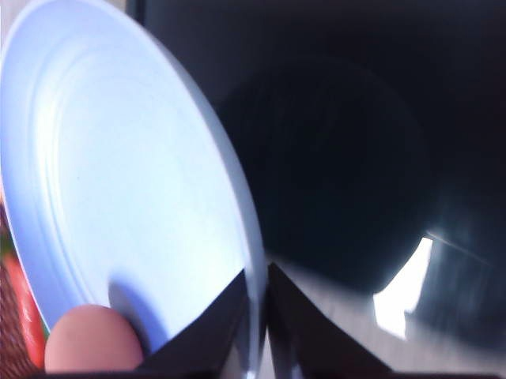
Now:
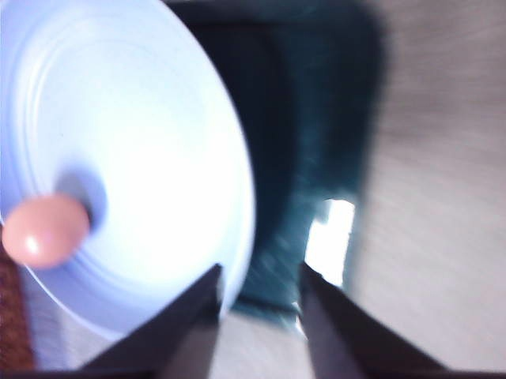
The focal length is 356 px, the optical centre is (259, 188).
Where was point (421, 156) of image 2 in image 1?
out of view
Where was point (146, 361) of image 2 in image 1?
on the gripper
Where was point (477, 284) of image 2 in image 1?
out of view
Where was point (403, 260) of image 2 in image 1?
out of view
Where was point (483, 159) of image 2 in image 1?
out of view
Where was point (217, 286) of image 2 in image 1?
on the gripper
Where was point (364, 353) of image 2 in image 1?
on the gripper
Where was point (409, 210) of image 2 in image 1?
out of view
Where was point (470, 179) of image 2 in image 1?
out of view
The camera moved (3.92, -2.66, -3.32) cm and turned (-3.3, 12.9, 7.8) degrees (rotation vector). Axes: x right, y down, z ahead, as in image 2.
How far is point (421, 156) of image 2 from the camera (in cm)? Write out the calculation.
Match in image 1: out of view, so can't triangulate
Depth ≈ 15.7 cm
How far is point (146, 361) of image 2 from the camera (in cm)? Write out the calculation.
Match in image 1: it moves with the camera, so can't triangulate
Depth ≈ 6.8 cm
